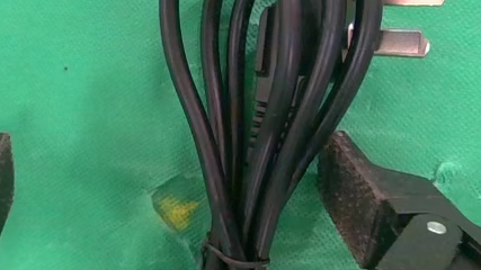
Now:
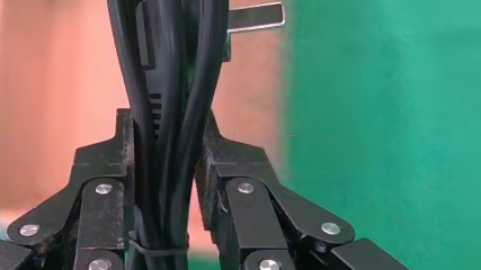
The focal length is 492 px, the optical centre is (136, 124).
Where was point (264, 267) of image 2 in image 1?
on the gripper
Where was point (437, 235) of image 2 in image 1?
out of view
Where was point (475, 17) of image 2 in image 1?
out of view
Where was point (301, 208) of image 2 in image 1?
on the gripper
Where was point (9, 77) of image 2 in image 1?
out of view
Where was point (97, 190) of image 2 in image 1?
on the gripper
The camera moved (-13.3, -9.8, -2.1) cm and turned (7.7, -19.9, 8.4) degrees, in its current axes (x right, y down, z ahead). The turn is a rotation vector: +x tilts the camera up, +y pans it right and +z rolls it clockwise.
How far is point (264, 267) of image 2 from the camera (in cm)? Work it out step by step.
Same point in image 1: it moves with the camera, so can't triangulate
Estimated depth ≈ 9.5 cm
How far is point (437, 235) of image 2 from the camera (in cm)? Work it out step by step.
Same point in image 1: out of view, so can't triangulate
Estimated depth ≈ 21.8 cm
